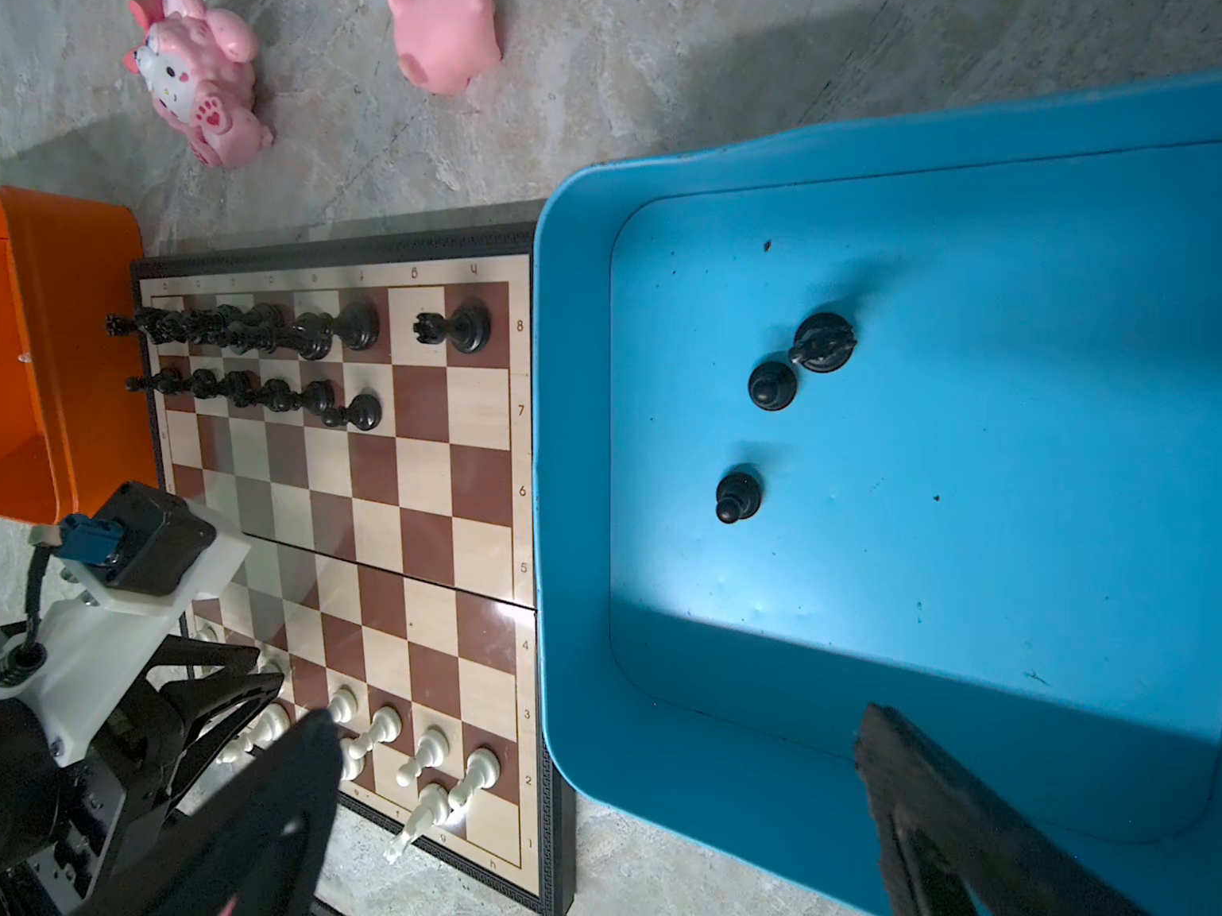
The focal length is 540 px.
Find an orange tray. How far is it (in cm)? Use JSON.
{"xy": [27, 305], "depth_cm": 29.1}
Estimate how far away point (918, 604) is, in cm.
17.4
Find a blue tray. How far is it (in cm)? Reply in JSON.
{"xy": [1033, 546], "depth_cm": 15.8}
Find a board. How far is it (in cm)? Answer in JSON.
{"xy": [381, 589], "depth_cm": 26.3}
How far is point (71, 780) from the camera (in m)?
0.20
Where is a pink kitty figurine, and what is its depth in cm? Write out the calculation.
Position in the image: (196, 56)
Opposite edges: (154, 105), (255, 37)
Apparent span = √((255 - 154)² + (105 - 37)²) = 122 px
Physical span ≈ 5.6 cm
Depth = focal length × physical span / apparent span = 540 × 5.6 / 122 = 24.8 cm
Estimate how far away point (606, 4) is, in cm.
19.2
